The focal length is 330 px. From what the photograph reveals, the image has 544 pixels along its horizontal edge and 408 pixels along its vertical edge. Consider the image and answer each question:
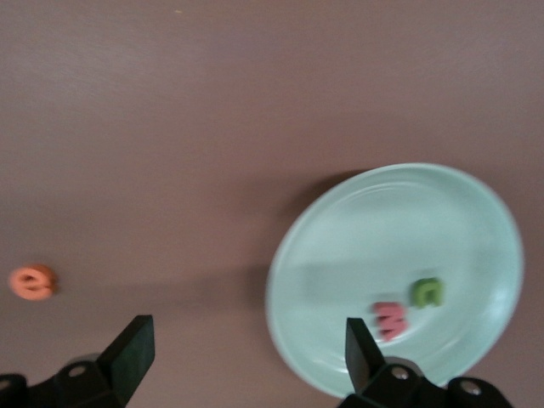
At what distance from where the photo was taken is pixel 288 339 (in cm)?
25.8

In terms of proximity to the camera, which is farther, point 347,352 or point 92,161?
point 92,161

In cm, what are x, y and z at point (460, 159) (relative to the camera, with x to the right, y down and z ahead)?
(14.4, -3.6, 25.4)

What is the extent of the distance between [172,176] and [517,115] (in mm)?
264

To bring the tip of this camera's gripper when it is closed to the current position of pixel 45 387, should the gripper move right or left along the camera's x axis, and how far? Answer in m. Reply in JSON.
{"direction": "left", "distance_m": 0.062}

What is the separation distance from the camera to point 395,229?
257 millimetres

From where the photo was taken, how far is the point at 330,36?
22.6cm

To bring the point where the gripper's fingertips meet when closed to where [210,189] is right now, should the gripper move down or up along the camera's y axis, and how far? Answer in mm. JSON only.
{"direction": "up", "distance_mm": 72}

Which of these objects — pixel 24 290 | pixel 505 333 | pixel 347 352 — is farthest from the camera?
pixel 505 333

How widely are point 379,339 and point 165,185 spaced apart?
0.216 m

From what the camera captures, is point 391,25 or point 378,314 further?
point 378,314

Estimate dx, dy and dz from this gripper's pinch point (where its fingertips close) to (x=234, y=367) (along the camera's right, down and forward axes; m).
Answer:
(-0.023, 0.079, 0.116)

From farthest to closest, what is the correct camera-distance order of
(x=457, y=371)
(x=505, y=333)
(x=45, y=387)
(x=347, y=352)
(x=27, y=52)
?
(x=505, y=333) → (x=457, y=371) → (x=27, y=52) → (x=347, y=352) → (x=45, y=387)

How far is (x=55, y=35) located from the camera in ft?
0.695

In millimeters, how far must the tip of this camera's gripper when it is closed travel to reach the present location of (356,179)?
117

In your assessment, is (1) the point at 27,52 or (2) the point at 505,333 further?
(2) the point at 505,333

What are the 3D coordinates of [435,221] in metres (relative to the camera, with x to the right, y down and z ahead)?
(0.127, 0.013, 0.258)

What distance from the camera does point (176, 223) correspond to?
247 millimetres

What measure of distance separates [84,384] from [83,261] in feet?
0.565

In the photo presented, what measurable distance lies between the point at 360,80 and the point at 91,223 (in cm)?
22.2

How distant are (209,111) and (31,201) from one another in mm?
144

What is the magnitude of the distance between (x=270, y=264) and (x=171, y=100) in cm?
14.2

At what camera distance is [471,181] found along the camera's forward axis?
0.757ft

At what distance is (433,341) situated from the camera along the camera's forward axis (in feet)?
0.921

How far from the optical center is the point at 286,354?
0.253m

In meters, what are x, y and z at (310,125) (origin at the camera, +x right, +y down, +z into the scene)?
(0.026, -0.058, 0.238)

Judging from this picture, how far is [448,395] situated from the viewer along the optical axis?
3.84 inches
